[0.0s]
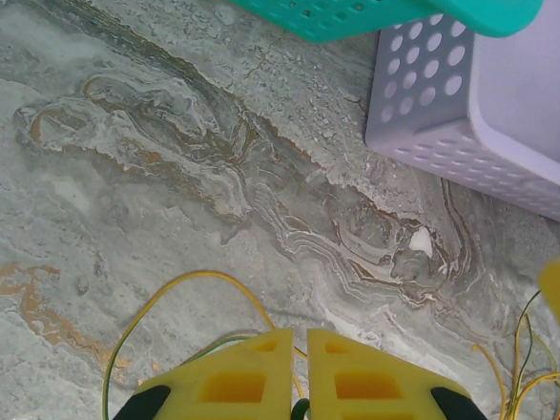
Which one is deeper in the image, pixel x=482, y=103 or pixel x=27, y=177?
Pixel x=482, y=103 is the farther one.
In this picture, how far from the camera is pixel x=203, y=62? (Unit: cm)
Roughly 18.5 cm from the viewpoint.
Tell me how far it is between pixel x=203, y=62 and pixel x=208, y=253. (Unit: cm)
Looks like 9.4 cm.
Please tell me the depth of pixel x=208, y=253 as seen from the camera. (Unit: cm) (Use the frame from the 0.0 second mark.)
Close to 18.1 cm.
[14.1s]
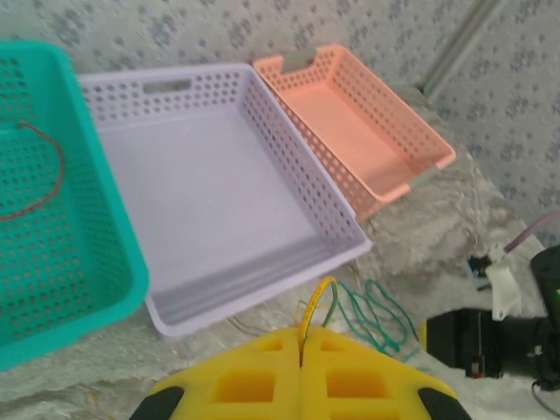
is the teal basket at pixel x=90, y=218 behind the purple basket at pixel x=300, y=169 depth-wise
no
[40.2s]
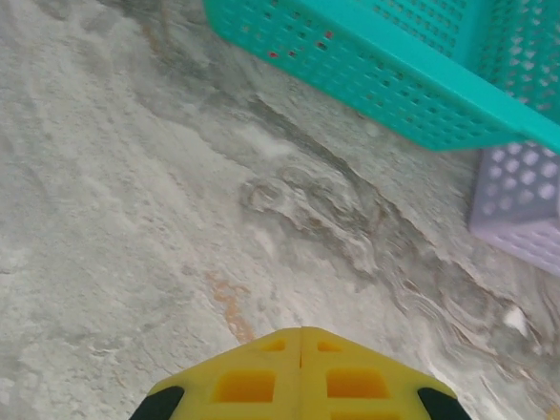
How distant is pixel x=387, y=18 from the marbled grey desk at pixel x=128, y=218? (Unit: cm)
I get 24.5 cm.
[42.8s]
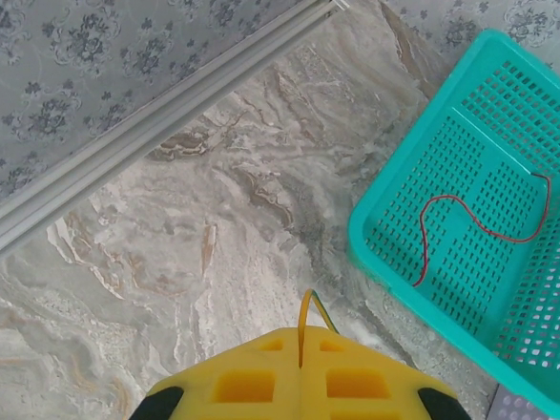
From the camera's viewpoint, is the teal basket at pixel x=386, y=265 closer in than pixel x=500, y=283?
yes
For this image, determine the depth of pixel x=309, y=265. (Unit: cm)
Estimated at 39.9 cm.
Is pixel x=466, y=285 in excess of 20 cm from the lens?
yes
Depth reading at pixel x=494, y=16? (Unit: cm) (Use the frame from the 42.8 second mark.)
About 48.0 cm.
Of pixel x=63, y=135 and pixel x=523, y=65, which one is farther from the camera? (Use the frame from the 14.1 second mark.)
It would be pixel x=523, y=65.
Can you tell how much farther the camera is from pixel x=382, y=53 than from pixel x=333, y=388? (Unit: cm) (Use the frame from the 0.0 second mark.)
By about 15.7 cm.
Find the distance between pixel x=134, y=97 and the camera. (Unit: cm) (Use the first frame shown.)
Roughly 17.0 cm.
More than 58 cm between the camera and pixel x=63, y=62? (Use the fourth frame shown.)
no
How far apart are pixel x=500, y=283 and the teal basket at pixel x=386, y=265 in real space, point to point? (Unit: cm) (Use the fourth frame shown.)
Looks like 23.6 cm.
